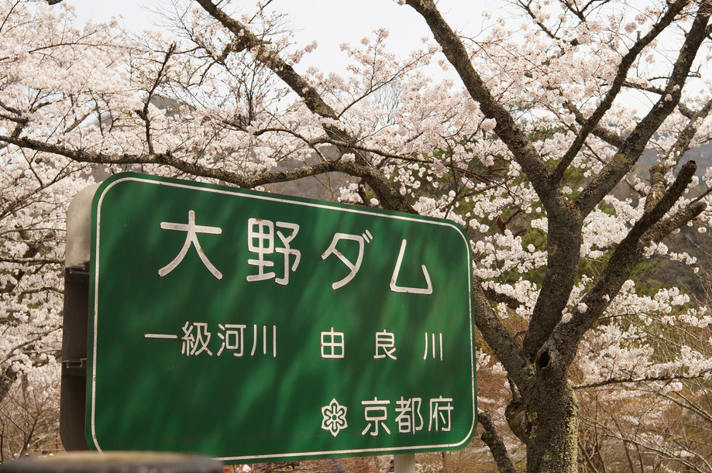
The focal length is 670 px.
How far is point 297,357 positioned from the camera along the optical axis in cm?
225

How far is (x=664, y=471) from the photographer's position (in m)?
10.5

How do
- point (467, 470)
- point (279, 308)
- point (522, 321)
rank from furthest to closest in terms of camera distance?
point (467, 470), point (522, 321), point (279, 308)

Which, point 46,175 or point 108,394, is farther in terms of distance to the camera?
point 46,175

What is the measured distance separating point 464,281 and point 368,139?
548 cm

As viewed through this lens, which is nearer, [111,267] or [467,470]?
[111,267]

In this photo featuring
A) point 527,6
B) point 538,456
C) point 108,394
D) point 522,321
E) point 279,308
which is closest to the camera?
point 108,394

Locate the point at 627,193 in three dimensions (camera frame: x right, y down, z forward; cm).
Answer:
(1416, -223, 3490)

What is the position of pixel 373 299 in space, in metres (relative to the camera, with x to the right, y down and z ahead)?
(0.07, 0.23, 2.49)

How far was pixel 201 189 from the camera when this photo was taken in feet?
7.18

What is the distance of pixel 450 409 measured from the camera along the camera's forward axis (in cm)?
264

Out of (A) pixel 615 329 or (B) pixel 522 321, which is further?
(B) pixel 522 321

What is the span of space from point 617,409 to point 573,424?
300 inches

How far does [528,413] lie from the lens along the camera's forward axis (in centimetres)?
521

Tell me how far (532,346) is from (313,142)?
111 inches

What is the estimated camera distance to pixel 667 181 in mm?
7206

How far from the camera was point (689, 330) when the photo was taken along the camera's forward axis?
12.2 metres

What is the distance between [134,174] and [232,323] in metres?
0.55

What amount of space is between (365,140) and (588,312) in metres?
3.75

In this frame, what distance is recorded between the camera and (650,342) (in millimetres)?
13070

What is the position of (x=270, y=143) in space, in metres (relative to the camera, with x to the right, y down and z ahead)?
(-1.31, -1.42, 10.23)

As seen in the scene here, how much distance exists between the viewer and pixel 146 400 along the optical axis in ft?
6.27

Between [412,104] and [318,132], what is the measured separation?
1.38 metres
